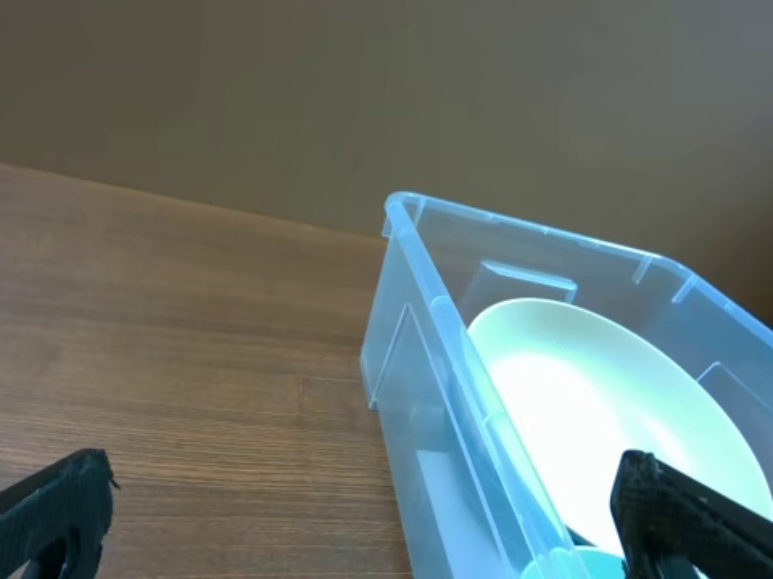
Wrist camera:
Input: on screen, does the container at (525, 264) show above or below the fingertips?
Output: above
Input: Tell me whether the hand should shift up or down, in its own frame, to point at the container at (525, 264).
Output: down
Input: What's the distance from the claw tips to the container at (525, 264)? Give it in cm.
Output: around 36cm
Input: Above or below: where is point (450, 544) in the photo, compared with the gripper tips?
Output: below
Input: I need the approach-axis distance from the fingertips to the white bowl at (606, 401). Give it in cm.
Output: around 24cm
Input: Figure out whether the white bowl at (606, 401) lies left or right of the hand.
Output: right
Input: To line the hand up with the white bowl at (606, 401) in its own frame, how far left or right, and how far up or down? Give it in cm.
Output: right 18cm and down 17cm
